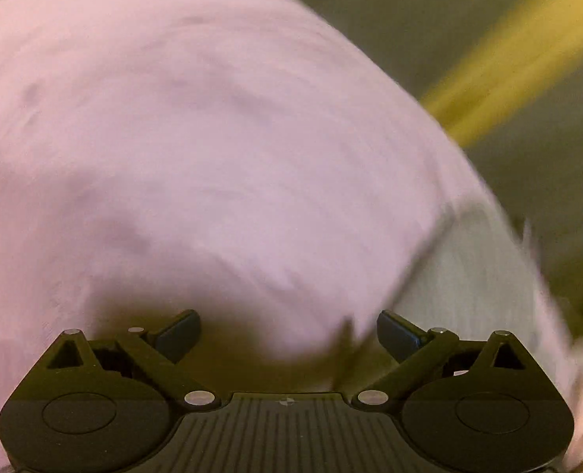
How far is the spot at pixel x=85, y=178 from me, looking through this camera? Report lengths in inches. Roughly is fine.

Roughly 5 inches.

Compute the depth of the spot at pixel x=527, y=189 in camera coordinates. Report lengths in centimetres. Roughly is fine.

Somewhere near 86 centimetres.

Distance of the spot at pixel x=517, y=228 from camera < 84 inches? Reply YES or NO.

YES

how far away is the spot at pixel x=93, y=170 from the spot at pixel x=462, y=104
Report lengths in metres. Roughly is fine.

About 0.98 metres.

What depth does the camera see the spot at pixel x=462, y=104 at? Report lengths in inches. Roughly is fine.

I'd estimate 30 inches.

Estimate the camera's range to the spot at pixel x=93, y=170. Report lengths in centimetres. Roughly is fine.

I'd say 13 centimetres.

